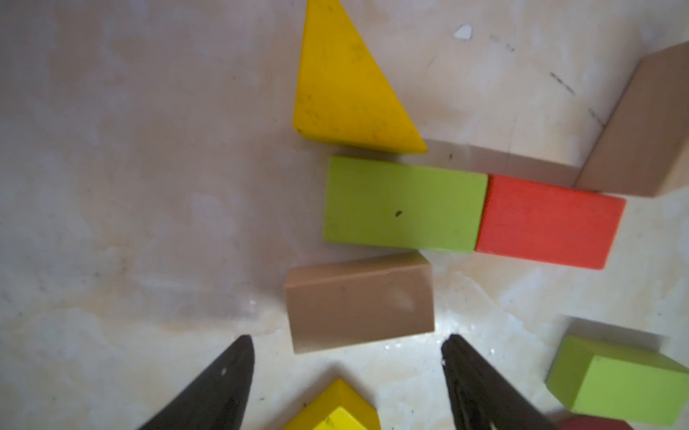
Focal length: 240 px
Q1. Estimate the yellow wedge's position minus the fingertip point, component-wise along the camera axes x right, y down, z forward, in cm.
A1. (-0.2, -8.4, -2.7)

